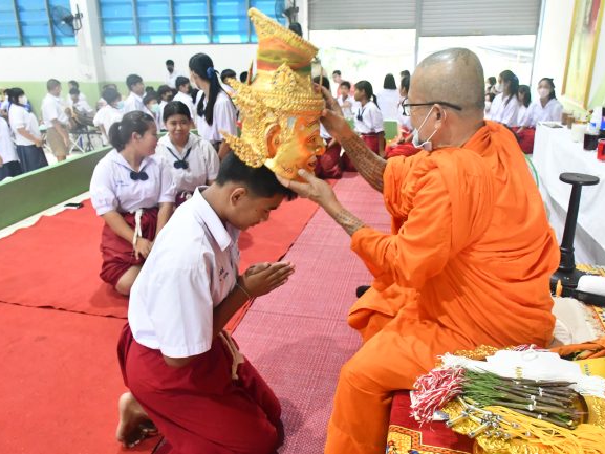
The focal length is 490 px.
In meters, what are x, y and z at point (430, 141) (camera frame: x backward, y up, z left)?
(-1.74, 0.31, -0.46)

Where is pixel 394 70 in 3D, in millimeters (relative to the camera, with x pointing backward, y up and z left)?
(-11753, 3782, -2235)

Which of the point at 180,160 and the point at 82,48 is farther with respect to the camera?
the point at 82,48

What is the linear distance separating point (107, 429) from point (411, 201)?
1.73 m

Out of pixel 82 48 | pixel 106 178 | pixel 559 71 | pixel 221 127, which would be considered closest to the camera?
pixel 106 178

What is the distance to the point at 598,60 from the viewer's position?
5.95 meters

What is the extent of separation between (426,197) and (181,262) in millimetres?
791

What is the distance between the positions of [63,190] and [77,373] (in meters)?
3.63

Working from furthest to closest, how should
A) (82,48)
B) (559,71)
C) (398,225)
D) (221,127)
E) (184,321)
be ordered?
(82,48), (559,71), (221,127), (398,225), (184,321)

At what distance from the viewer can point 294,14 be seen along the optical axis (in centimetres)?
1090

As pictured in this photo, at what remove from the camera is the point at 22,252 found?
427 centimetres

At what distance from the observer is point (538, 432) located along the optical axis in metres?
1.21

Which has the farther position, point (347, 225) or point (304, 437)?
point (304, 437)

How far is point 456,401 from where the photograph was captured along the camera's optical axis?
1357mm

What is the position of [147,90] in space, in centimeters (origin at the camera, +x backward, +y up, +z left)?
(-940, 261, 297)

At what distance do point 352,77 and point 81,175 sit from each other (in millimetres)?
7890

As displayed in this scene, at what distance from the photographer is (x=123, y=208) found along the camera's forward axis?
3.45 metres

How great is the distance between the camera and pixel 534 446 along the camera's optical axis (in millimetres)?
1192

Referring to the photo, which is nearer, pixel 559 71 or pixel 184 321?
pixel 184 321

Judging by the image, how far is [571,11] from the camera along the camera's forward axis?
7667mm

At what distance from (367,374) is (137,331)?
0.85 m

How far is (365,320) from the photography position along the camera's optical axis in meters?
2.09

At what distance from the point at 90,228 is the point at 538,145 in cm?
446
